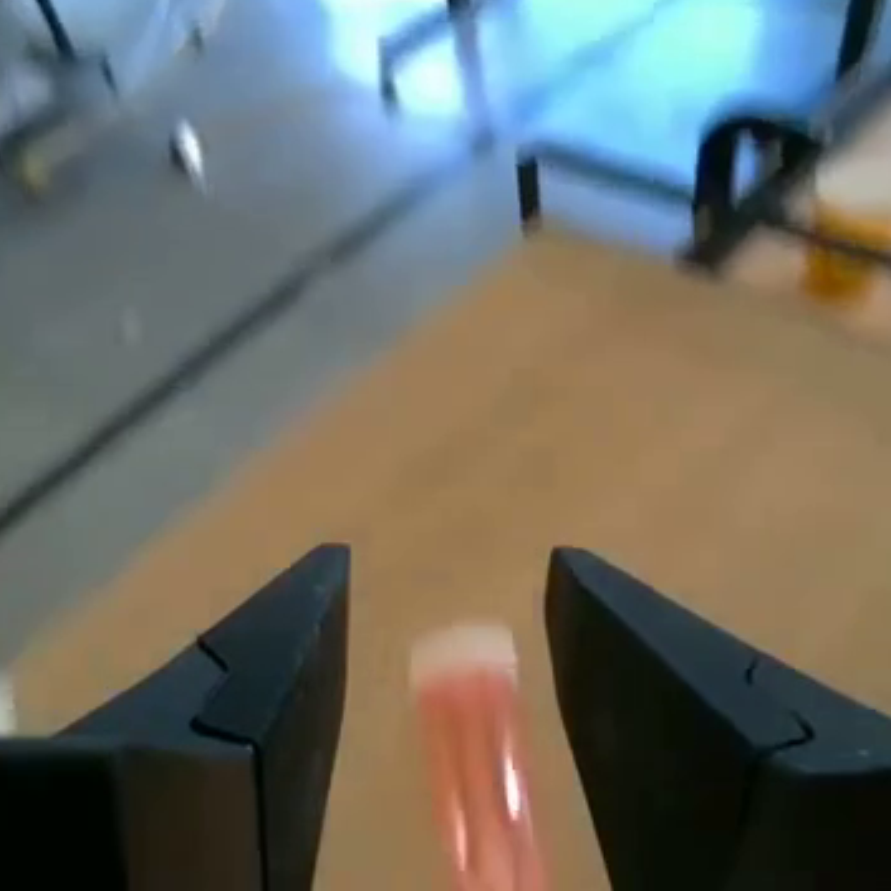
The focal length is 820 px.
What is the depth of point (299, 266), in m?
2.089
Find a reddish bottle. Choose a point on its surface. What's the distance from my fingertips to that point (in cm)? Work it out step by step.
Where the fingertips would meet: pixel (453, 587), depth ≈ 11.0 cm
Reddish bottle: pixel (465, 738), depth ≈ 21.0 cm
Forward = object depth − fingertip depth = 21.0 − 11.0 = 10.0 cm
Right of the fingertips ≈ 1.2 cm
Down from the fingertips ≈ 5.6 cm
Total distance = √(forward² + right² + down²) = √(10.0² + 1.2² + 5.6²) = 11.5 cm
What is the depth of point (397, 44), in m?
2.834
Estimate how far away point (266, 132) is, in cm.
263.6
